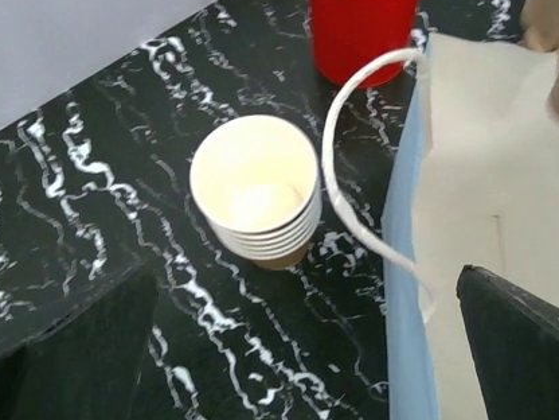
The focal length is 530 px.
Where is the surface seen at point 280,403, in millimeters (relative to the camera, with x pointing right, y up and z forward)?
(1, -167, 455)

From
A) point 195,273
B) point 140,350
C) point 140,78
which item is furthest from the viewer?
point 140,78

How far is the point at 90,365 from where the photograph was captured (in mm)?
108

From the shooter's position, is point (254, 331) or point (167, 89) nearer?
point (254, 331)

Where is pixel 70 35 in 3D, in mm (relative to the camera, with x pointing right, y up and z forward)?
(-210, 176, 543)

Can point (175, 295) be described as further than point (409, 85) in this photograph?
No

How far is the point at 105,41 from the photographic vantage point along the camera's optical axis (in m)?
0.574

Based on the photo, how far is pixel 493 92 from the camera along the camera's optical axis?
278 millimetres

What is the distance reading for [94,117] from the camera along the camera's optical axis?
579 millimetres

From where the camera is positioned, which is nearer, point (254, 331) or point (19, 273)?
point (254, 331)

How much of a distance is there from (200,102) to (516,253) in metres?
0.353

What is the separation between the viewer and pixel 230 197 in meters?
0.361

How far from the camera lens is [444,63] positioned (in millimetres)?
257

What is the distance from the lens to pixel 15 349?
8.5cm

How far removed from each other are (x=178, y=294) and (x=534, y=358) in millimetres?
430

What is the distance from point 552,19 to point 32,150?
538 millimetres

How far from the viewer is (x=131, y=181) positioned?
54.8 centimetres

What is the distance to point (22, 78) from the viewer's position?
550 mm

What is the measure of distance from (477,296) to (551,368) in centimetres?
4.2

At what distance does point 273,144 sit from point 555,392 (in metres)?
0.298

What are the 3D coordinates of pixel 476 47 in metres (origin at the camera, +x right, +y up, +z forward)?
(0.098, 0.081, 0.254)

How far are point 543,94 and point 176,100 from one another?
39.6cm

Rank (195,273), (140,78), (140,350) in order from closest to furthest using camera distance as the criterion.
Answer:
(140,350), (195,273), (140,78)
